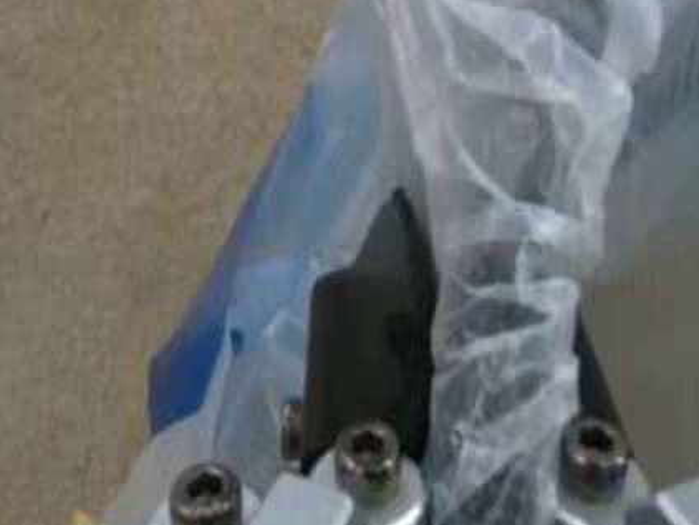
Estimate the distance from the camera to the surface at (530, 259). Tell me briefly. Roughly 112 millimetres.
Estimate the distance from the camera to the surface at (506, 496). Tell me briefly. Roughly 103 millimetres.
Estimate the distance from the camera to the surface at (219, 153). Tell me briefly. Roughly 480 millimetres.
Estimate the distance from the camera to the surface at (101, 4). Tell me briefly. Roughly 495 millimetres.
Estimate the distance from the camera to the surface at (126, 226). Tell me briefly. Roughly 453 millimetres.
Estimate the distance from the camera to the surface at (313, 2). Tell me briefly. Roughly 532 millimetres.
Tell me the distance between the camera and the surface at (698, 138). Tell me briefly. 202 millimetres.
